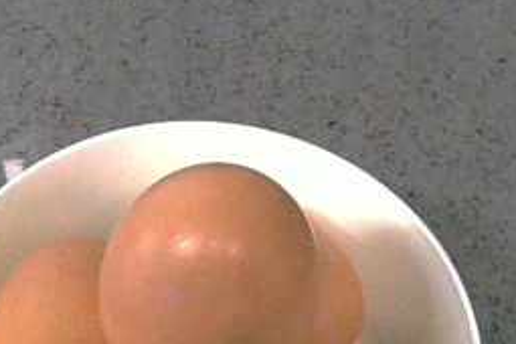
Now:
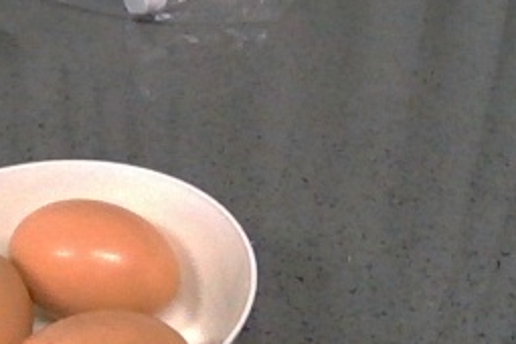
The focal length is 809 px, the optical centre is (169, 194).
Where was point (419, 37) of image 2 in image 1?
out of view
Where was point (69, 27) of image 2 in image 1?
out of view
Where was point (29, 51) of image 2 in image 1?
out of view
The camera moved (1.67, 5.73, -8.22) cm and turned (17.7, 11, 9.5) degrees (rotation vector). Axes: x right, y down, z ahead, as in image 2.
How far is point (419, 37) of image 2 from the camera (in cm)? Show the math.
In image 1: out of view, so can't triangulate
Depth ≈ 50.1 cm
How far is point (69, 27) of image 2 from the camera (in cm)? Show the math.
In image 1: out of view, so can't triangulate
Depth ≈ 51.3 cm
